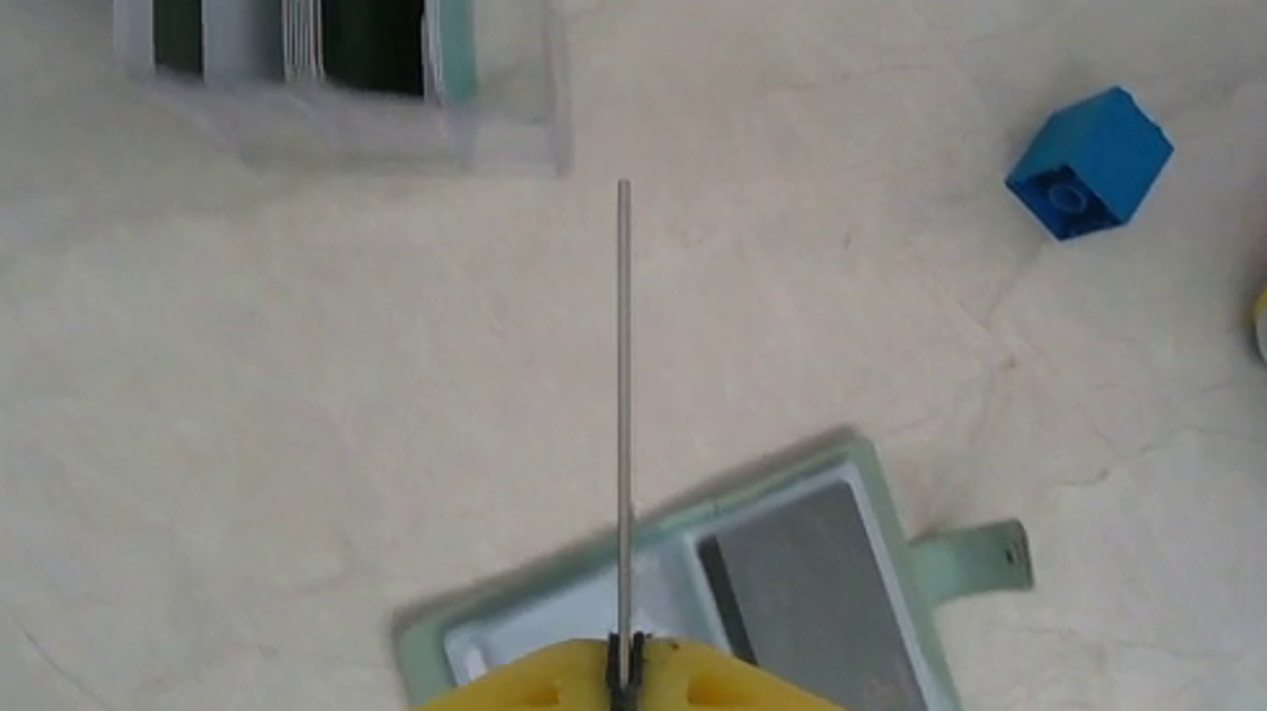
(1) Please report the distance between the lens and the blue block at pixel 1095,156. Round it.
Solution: 34cm
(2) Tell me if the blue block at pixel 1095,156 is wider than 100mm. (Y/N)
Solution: N
